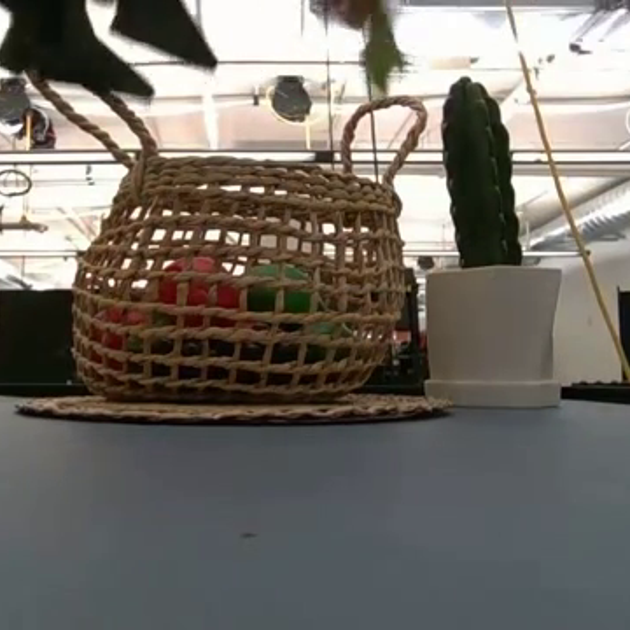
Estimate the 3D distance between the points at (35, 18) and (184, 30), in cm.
8.4
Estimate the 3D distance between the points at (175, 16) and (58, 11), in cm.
7.1
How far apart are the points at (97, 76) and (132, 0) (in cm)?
11.2
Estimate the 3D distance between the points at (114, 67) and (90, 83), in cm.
2.0
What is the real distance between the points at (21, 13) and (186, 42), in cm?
9.4
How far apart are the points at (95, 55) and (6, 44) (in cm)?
5.7
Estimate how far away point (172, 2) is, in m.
0.314
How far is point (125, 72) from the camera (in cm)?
40.0
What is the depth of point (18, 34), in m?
0.370
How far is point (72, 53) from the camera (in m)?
0.383
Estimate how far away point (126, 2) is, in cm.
27.4
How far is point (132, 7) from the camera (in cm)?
28.3
